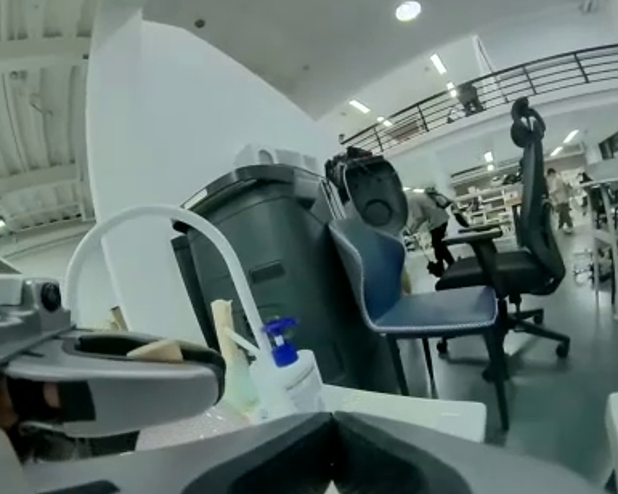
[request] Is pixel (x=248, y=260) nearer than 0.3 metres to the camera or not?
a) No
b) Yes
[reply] a)
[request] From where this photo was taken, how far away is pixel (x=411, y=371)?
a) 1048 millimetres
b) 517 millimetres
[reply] a)
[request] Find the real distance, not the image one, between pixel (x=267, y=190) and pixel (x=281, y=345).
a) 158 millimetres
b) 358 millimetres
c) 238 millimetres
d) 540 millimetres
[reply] d)
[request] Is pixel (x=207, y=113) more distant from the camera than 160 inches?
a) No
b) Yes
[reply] a)
